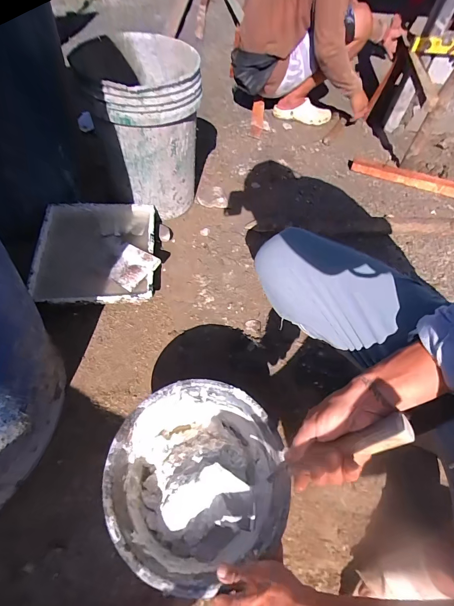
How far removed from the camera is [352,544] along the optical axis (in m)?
0.556

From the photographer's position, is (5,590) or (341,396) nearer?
(341,396)

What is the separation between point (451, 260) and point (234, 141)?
3.091 feet

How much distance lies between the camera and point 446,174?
1504 mm

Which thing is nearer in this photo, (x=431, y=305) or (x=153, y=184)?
(x=431, y=305)

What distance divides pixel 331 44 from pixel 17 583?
173.2 centimetres

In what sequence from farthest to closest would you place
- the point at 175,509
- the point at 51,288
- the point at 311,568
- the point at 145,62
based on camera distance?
the point at 145,62, the point at 51,288, the point at 311,568, the point at 175,509

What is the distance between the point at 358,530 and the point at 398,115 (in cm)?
201.1

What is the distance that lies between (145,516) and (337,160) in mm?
1412

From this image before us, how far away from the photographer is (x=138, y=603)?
0.515 meters

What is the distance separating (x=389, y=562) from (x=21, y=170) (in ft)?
3.569

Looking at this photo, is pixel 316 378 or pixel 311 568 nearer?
pixel 311 568

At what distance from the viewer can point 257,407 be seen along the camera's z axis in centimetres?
51.3

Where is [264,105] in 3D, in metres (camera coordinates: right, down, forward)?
(0.185, -0.966, 1.612)

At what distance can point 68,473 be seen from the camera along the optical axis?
613 mm

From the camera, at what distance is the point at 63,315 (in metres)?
0.795

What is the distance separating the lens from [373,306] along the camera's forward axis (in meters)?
0.433

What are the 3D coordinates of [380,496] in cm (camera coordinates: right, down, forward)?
(27.5, 34.6, 59.2)

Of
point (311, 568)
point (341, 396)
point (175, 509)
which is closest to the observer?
point (341, 396)

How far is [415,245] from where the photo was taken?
1044 millimetres

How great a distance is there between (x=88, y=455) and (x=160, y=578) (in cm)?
30.7

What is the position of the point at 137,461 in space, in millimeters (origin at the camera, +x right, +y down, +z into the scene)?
(-148, 263, 548)

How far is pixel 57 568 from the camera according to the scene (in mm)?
531
